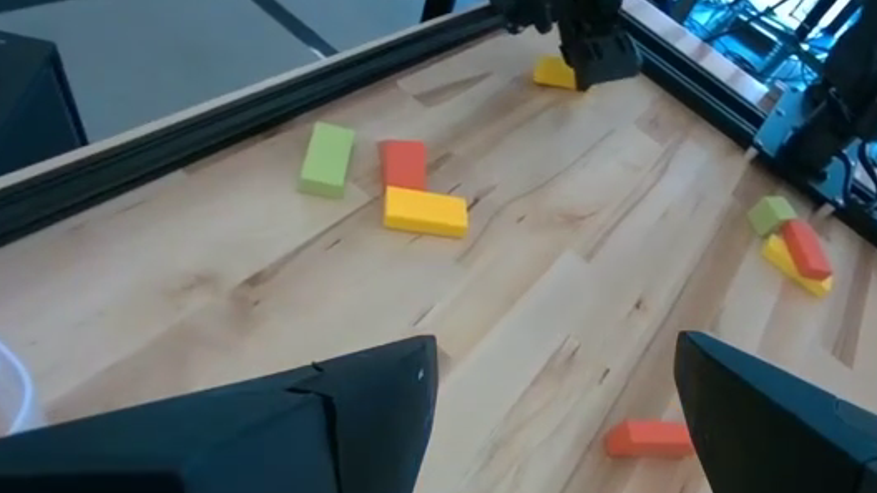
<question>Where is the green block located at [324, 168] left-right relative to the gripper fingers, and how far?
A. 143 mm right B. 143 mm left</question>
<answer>B.</answer>
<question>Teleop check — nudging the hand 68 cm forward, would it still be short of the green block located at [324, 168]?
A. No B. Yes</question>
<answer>A.</answer>
